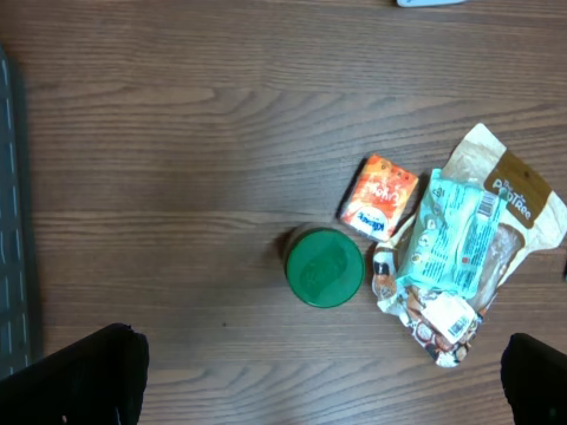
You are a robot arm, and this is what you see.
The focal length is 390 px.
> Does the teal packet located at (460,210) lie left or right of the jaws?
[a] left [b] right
b
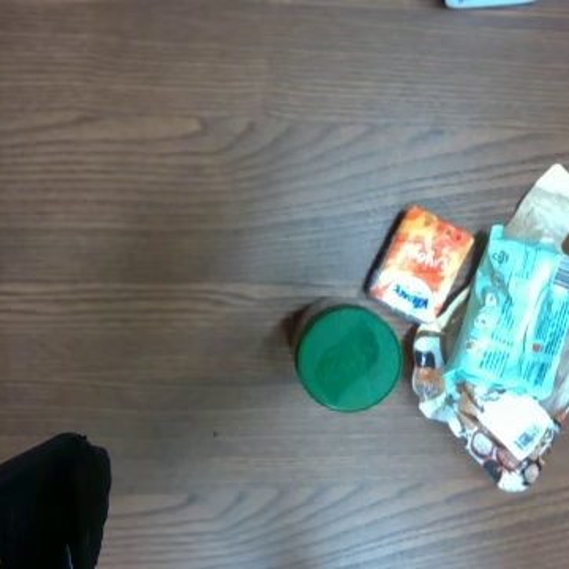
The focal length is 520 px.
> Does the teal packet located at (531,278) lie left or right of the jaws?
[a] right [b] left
a
